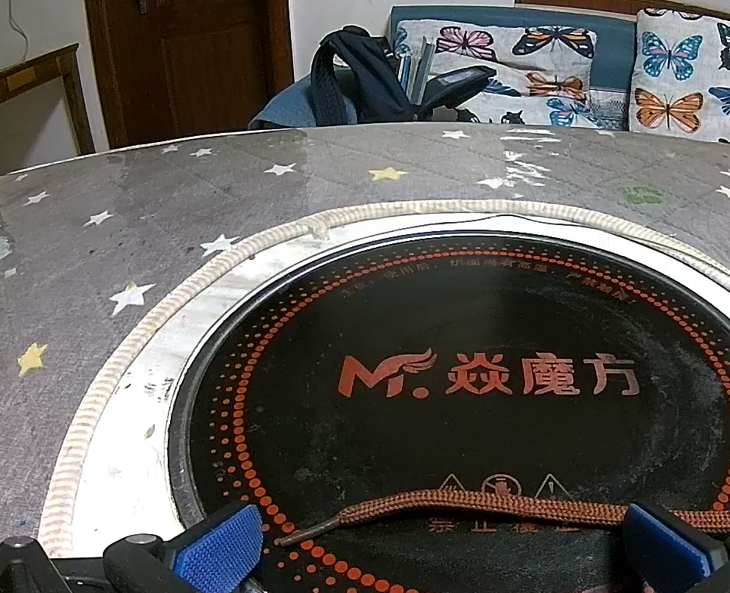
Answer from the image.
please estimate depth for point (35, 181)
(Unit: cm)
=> That's 49.4 centimetres.
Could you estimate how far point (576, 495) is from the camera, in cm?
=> Looks like 14.7 centimetres.
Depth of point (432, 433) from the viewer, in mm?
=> Roughly 174 millimetres from the viewpoint.
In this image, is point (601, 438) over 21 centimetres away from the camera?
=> No
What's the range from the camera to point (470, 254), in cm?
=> 27.0 centimetres.
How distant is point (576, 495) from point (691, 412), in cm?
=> I'd say 5.9 centimetres.
